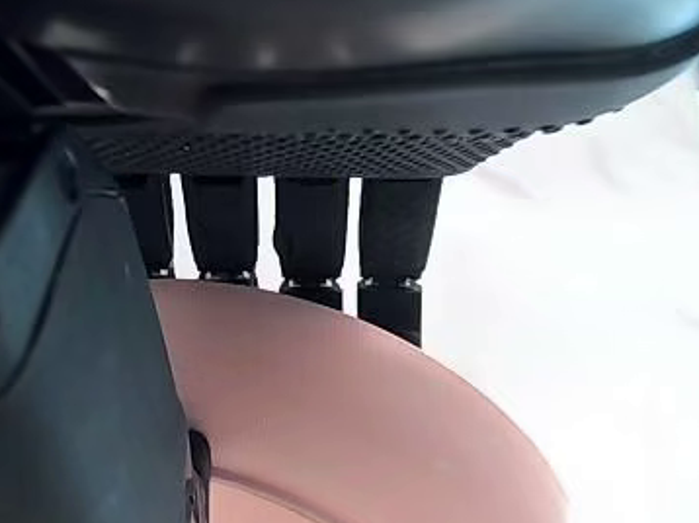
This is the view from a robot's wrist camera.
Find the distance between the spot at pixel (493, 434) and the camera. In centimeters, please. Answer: 12.0cm.
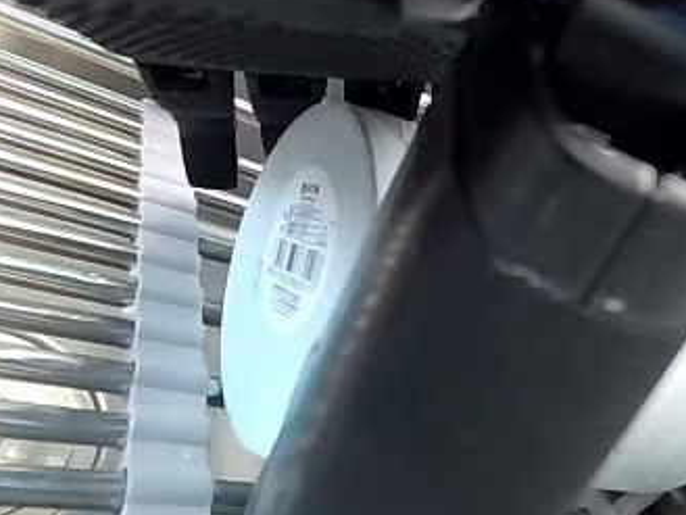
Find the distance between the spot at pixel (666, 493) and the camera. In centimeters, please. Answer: 17.2cm.
